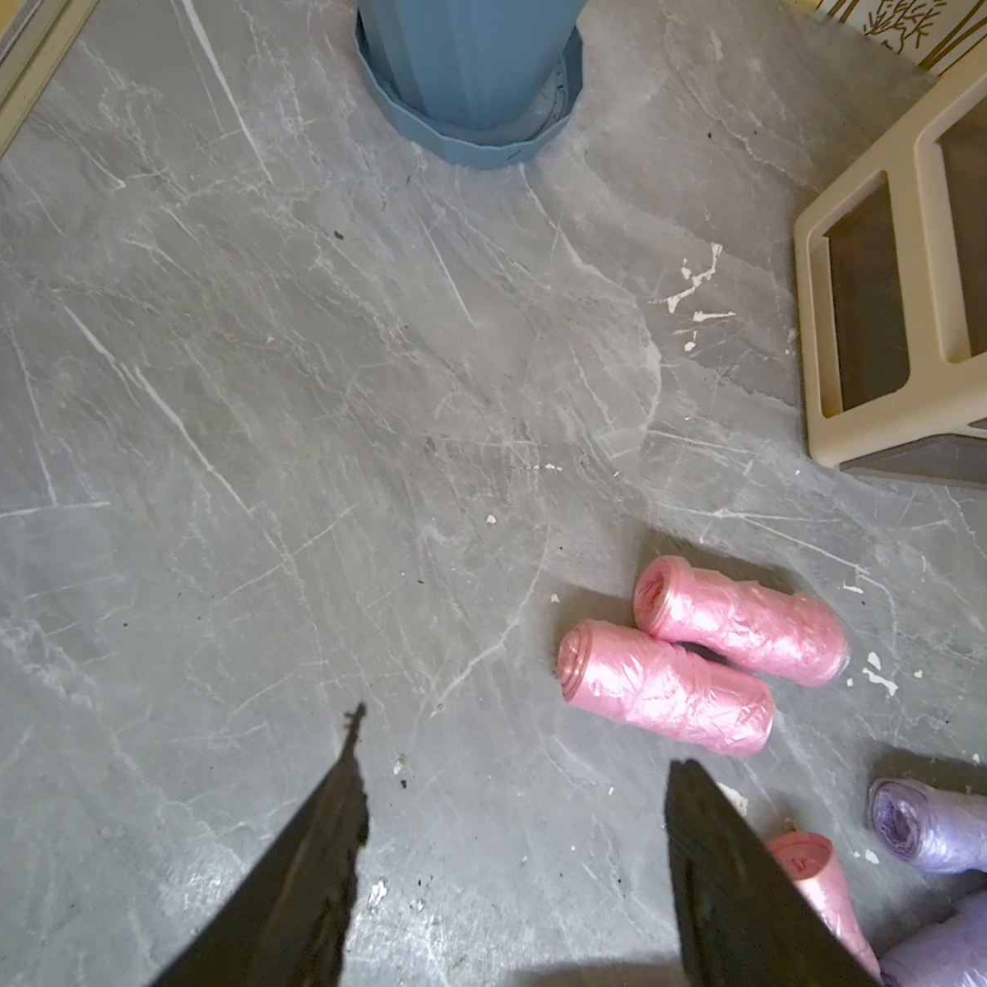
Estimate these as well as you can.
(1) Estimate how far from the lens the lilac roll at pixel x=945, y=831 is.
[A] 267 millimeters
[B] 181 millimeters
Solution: A
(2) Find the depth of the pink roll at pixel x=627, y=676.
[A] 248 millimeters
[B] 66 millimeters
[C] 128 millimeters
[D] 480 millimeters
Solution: A
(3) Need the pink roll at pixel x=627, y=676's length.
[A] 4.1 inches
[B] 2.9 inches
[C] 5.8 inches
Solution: A
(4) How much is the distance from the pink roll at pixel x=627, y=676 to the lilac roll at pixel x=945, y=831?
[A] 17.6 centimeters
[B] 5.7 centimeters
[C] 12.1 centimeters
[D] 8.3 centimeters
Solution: A
